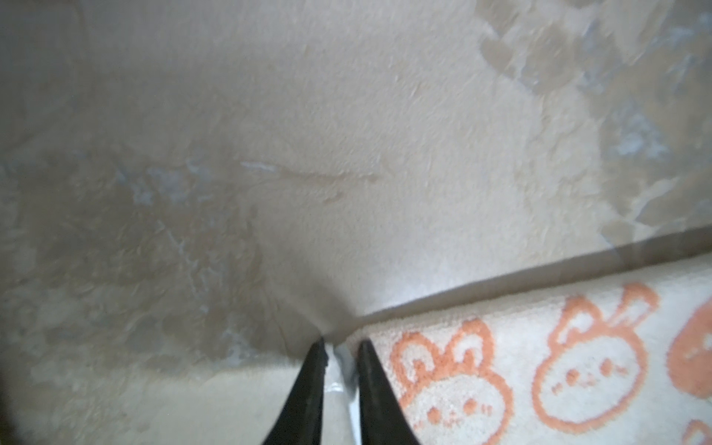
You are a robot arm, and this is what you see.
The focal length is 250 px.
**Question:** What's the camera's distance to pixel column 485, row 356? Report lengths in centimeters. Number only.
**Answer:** 9.8

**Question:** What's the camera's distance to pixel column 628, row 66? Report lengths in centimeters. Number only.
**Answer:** 8.3

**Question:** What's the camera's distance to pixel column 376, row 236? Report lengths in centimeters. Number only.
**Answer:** 8.8

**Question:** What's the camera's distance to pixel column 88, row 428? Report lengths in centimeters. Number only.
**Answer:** 9.6

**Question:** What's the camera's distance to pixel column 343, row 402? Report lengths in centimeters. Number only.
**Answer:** 10.3

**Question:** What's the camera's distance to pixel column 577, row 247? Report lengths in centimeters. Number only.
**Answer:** 9.6

